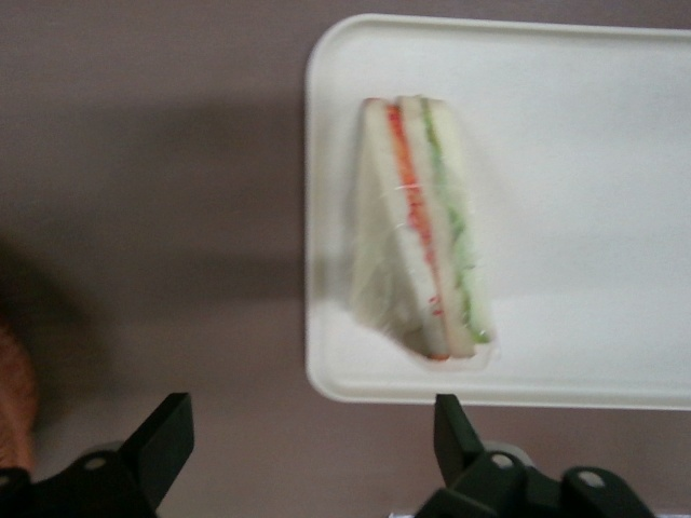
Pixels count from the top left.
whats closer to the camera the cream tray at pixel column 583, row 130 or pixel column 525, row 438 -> cream tray at pixel column 583, row 130
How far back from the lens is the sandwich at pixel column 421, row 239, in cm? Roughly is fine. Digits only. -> 26
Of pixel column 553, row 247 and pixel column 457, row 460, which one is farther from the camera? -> pixel column 553, row 247
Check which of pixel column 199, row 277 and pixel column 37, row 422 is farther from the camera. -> pixel column 37, row 422
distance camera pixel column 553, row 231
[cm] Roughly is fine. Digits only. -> 28
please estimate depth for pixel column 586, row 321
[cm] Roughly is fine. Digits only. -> 31
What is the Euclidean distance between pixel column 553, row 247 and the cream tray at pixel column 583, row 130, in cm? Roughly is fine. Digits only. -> 8
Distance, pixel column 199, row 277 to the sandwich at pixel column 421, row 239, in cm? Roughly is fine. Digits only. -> 16
